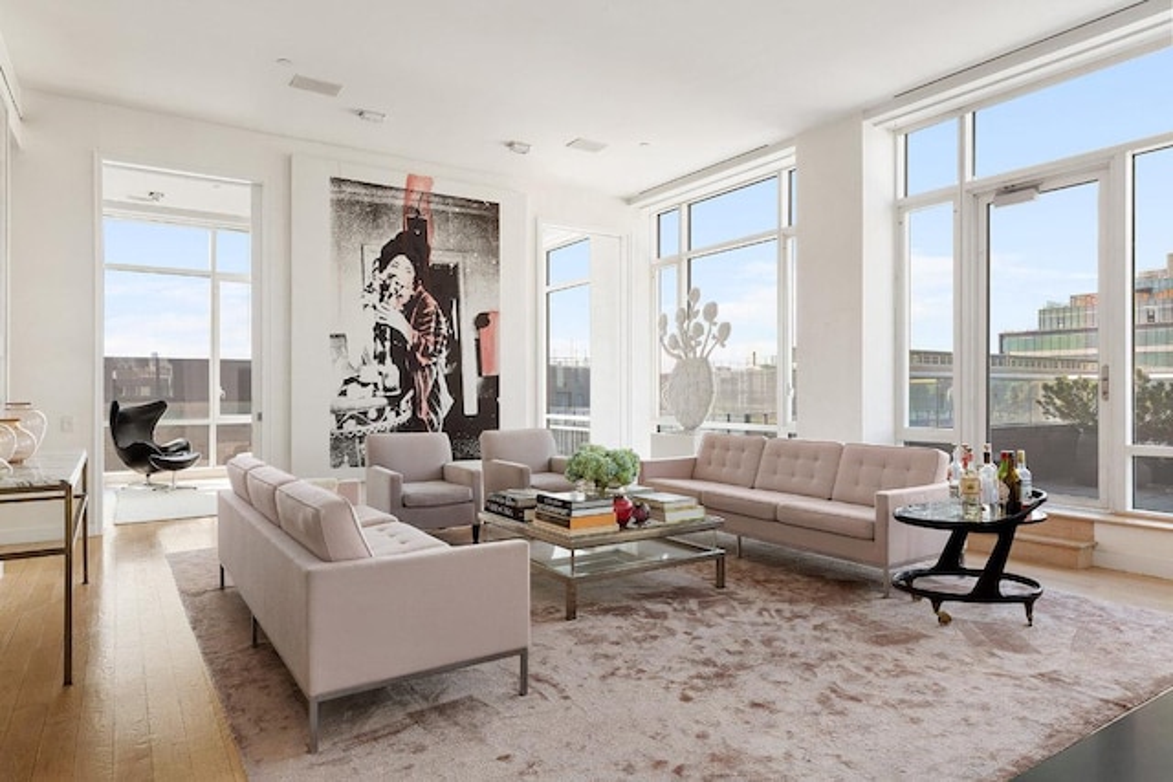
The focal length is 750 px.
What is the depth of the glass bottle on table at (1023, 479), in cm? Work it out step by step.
Edge pixels: (1019, 448), (1028, 501)
Actual size ~ 28.4 cm
Size in pixels = sqrt((1028 - 1019)**2 + (501 - 448)**2) = 54 px
Depth = focal length * actual size / size in pixels = 750 * 28.4 / 54 = 394.4 cm
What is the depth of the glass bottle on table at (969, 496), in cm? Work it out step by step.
Edge pixels: (969, 466), (972, 519)
Actual size ~ 28.1 cm
Size in pixels = sqrt((972 - 969)**2 + (519 - 466)**2) = 53 px
Depth = focal length * actual size / size in pixels = 750 * 28.1 / 53 = 397.6 cm
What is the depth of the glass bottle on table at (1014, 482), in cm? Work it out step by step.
Edge pixels: (1010, 451), (1015, 514)
Actual size ~ 32.8 cm
Size in pixels = sqrt((1015 - 1010)**2 + (514 - 451)**2) = 63 px
Depth = focal length * actual size / size in pixels = 750 * 32.8 / 63 = 390.5 cm
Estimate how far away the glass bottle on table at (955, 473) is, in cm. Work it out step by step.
Edge pixels: (957, 444), (953, 497)
Actual size ~ 33.0 cm
Size in pixels = sqrt((957 - 953)**2 + (497 - 444)**2) = 53 px
Depth = focal length * actual size / size in pixels = 750 * 33.0 / 53 = 467.0 cm
